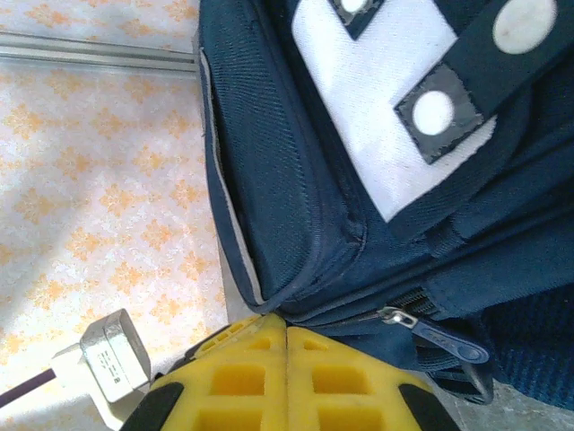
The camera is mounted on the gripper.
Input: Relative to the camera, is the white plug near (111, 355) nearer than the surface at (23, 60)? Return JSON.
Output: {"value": true}
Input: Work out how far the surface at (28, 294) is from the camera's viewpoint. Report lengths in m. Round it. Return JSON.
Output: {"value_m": 0.57}
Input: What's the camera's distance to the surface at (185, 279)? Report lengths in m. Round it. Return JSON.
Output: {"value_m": 0.69}
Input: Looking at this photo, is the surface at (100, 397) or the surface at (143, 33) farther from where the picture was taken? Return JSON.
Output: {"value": "surface at (143, 33)"}
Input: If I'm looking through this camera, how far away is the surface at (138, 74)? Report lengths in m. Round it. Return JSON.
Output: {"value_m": 0.67}
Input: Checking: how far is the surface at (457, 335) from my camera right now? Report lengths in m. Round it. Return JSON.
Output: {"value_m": 0.13}
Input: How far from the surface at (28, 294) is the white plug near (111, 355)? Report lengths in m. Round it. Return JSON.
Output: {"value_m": 0.50}
